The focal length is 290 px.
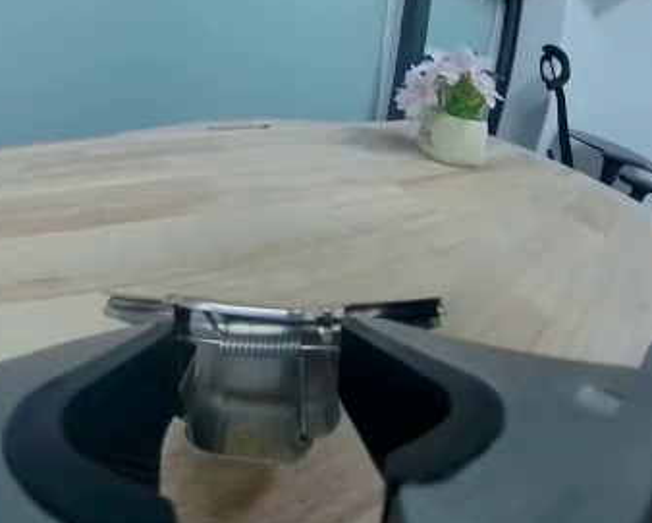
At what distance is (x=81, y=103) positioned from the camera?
490mm

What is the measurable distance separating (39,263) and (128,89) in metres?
0.677

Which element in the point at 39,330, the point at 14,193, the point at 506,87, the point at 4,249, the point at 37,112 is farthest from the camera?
the point at 506,87

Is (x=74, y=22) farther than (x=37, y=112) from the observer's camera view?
No

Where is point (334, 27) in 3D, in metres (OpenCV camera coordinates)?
(0.068, -0.737, 0.752)

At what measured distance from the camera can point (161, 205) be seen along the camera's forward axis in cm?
22.3

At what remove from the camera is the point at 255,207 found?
9.85 inches

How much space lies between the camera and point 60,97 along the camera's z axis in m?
0.447

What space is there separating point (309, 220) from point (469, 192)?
0.237 meters

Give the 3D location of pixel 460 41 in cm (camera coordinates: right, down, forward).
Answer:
(68.9, -95.3, 109.3)

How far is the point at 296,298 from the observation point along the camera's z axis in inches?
6.98

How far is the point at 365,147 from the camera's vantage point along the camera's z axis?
0.449 meters

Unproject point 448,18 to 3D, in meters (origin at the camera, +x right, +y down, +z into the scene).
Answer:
(0.602, -0.986, 0.975)

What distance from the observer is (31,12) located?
27.5 cm

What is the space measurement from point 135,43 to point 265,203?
660mm

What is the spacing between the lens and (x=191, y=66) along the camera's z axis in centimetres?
59.6

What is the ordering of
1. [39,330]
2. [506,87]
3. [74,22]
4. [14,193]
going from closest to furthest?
[39,330]
[14,193]
[74,22]
[506,87]

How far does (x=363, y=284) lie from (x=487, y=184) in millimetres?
312

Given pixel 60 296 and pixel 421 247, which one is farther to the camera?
pixel 421 247

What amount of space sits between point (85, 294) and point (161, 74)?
0.720 metres

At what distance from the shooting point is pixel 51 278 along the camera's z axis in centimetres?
13.4

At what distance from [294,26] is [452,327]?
0.894 m

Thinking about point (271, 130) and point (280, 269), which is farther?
point (271, 130)
